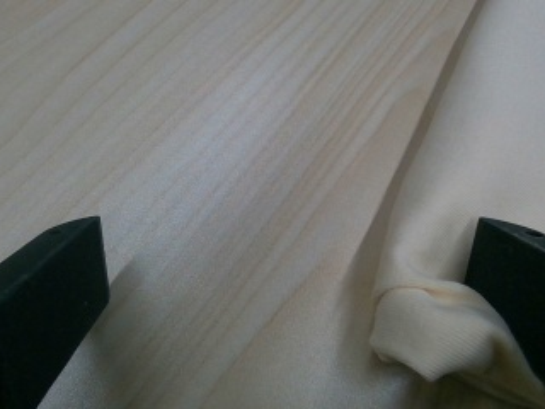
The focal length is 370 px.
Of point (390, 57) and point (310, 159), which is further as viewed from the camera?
point (390, 57)

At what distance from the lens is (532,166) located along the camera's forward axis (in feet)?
0.340

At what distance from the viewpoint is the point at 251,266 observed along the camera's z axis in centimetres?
10.1

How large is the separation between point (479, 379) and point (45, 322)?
0.279ft

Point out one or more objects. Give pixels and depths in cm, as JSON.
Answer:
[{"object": "cloth", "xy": [436, 333], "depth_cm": 7.3}]

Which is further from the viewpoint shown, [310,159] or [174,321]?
[310,159]

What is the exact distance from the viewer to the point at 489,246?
0.081 m

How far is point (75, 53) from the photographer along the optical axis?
0.440 feet

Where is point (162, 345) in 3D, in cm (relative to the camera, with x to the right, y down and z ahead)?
(-2.7, 3.5, 9.0)

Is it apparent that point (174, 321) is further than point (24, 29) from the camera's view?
No

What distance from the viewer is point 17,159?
0.112 metres

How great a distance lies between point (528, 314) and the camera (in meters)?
0.071

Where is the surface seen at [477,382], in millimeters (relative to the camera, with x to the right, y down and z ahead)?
(42, 36, 77)

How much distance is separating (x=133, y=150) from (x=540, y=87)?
13.9cm

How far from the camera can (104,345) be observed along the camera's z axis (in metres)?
0.090

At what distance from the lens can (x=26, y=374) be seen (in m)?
0.059

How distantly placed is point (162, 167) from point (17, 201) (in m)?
0.044

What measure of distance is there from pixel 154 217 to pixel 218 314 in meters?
0.034
